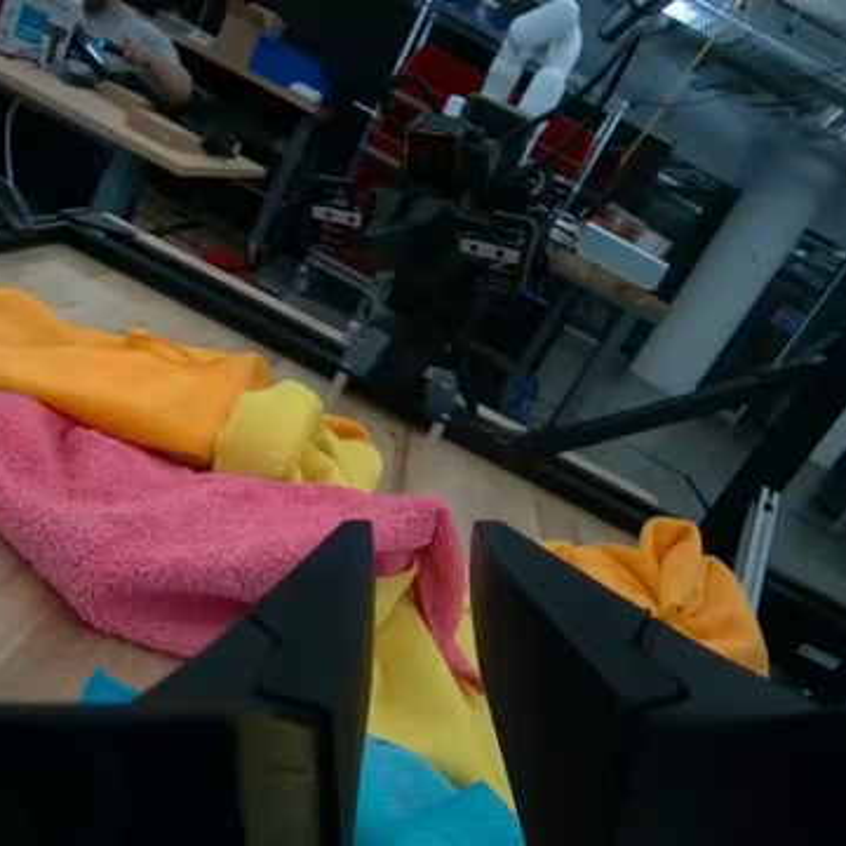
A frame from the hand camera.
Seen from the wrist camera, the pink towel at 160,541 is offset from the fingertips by 101 mm to the left.
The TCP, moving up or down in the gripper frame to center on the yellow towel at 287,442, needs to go 111 mm down.
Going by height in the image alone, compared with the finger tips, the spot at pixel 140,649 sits lower.
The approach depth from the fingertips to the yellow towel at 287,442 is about 339 mm.
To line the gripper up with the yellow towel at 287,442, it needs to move 58 mm to the left.
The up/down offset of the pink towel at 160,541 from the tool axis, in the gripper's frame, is 107 mm down.
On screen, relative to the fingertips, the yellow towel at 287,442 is higher.
